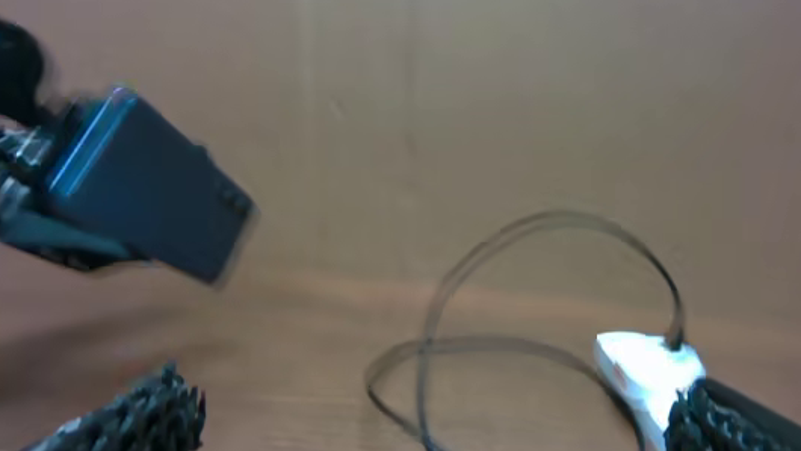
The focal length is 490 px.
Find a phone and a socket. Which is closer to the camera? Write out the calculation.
Phone: at (150, 186), depth ≈ 31.1 cm
Socket: at (644, 370), depth ≈ 39.9 cm
Compare the depths: 31.1 < 39.9
Closer: phone
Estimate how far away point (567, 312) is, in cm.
59.4
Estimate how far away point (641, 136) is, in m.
0.560
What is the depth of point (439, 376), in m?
0.463
